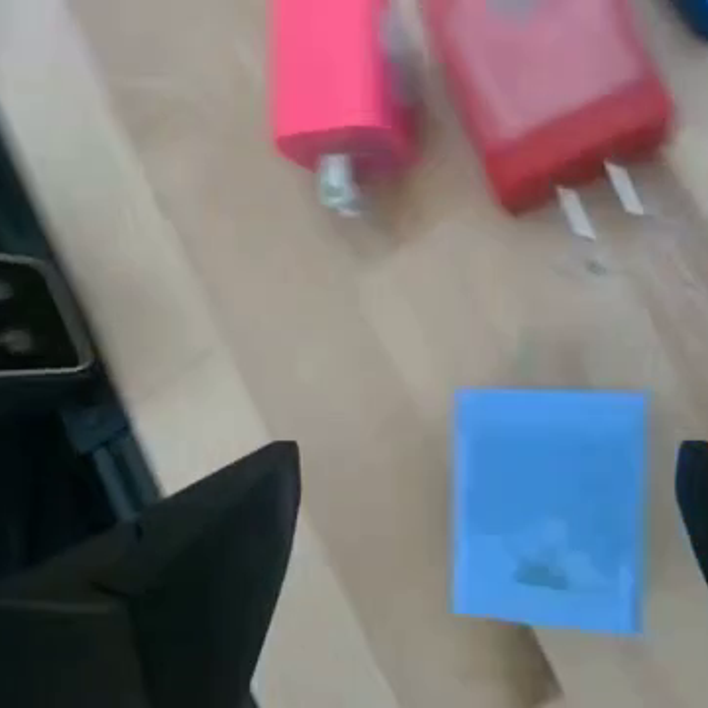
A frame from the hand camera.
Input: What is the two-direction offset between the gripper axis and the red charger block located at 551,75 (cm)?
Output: 2 to the right and 6 up
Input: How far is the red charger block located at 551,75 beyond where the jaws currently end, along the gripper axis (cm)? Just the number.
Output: 6
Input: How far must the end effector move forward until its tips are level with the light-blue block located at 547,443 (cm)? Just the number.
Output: 3
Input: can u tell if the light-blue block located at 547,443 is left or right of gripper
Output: right
